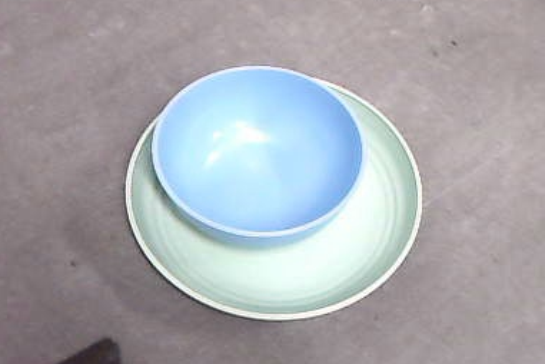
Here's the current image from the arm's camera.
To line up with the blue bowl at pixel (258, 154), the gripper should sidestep left.
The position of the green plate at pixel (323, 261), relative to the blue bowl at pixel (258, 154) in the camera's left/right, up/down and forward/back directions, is 5.2 cm to the right, 7.6 cm down and 4.4 cm back.
